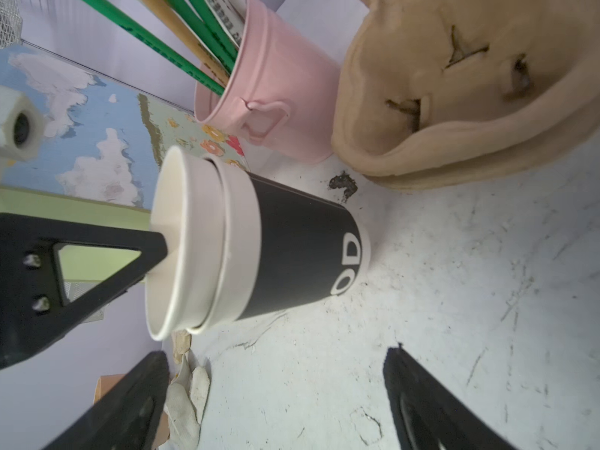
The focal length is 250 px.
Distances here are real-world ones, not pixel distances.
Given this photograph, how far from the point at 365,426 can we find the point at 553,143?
0.186 metres

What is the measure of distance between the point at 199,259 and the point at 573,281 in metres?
0.162

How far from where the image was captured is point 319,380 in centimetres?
21.9

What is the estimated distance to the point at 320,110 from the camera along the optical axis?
20.1 cm

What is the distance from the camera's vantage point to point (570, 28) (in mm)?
92

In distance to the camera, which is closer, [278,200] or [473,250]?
[278,200]

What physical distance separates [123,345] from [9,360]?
56.8cm

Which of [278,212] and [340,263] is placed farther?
[340,263]

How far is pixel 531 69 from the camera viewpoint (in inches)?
4.62

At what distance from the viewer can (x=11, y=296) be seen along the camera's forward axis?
103 millimetres

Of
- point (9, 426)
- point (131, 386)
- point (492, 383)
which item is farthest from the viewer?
point (9, 426)

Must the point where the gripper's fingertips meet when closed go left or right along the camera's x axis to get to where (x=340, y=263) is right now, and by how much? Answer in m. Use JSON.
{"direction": "right", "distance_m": 0.034}

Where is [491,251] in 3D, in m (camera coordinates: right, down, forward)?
(0.101, 0.013, 0.148)

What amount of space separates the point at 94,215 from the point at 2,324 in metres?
0.107

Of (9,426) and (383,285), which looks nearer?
(383,285)

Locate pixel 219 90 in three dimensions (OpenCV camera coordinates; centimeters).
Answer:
(-5.4, -8.4, 16.2)

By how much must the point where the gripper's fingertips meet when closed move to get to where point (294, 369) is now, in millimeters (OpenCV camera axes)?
(5, 78, 147)

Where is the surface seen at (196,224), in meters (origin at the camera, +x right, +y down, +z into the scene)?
(-0.040, 0.000, 0.094)

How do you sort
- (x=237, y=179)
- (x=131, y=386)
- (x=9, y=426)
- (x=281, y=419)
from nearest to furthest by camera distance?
(x=131, y=386)
(x=237, y=179)
(x=281, y=419)
(x=9, y=426)

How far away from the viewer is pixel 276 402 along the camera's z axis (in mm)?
254

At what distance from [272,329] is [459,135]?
241 millimetres

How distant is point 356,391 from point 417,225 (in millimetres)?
121

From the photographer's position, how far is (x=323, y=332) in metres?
0.223

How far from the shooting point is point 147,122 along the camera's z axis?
280 millimetres

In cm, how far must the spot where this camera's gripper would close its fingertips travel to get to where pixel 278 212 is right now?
5.9

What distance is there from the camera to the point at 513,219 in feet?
0.468

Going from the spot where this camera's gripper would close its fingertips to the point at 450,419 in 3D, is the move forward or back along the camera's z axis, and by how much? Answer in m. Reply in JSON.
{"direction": "back", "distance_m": 0.028}
